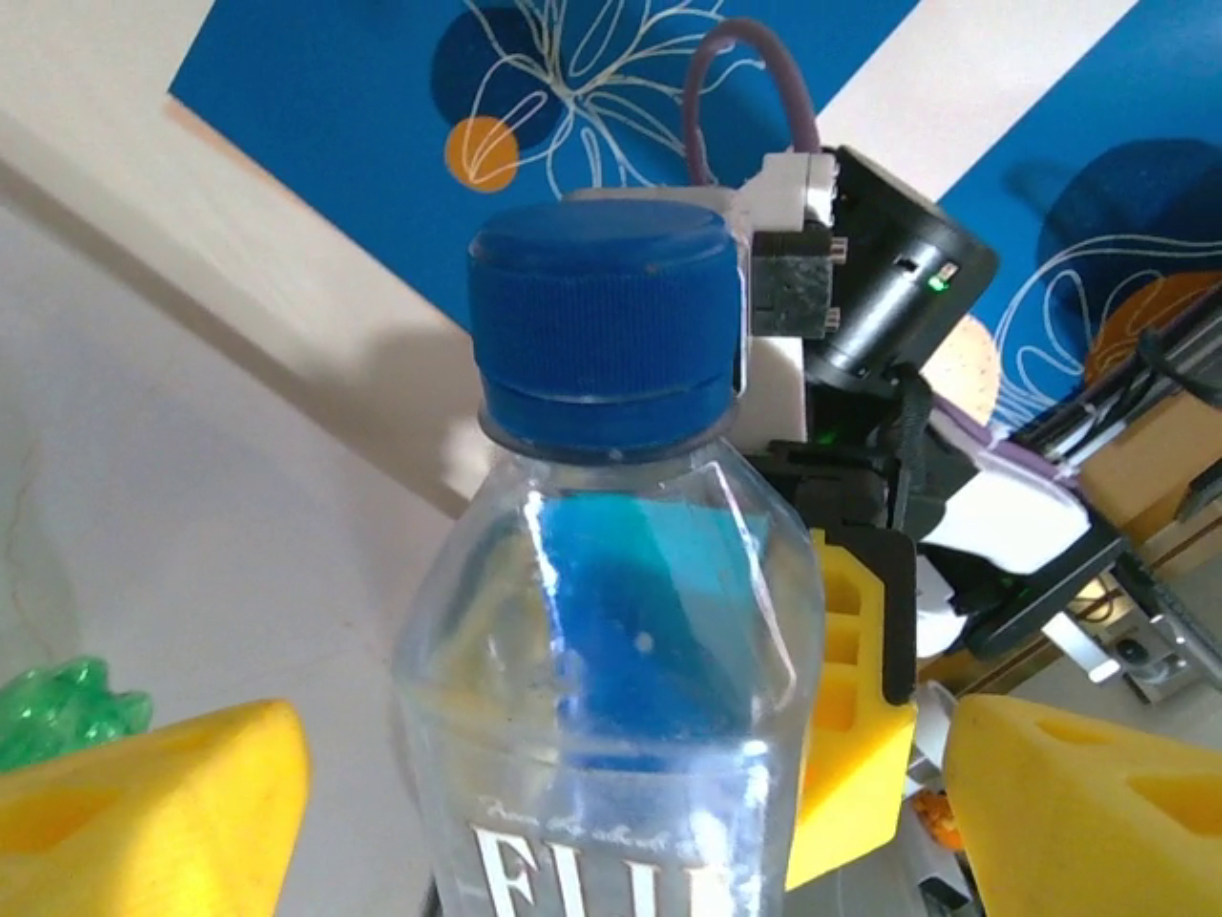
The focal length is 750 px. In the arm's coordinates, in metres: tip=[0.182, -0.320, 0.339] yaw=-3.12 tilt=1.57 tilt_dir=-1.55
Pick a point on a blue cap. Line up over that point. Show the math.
Blue cap: pixel (604, 300)
Where the gripper would land: (610, 749)
Offset right in the picture ≈ -0.035 m
Offset up in the picture ≈ 0.018 m
Picture right, in the arm's axes = (cos(yaw), sin(yaw)) = (cos(-3.12), sin(-3.12)) = (-1.000, -0.022)
Picture up, in the arm's axes = (-sin(yaw), cos(yaw)) = (0.022, -1.000)
Move = offset right × picture right + offset up × picture up = -0.035 × (-1.000, -0.022) + 0.018 × (0.022, -1.000) = (0.035, -0.017) m
Target = tip + move = (0.182, -0.320) + (0.035, -0.017) = (0.217, -0.337) m
Distance to move = √(0.035² + (-0.017)²) = 0.039 m
Lined up before the move (within 0.02 m)? 0.039 ≥ 0.02, so no
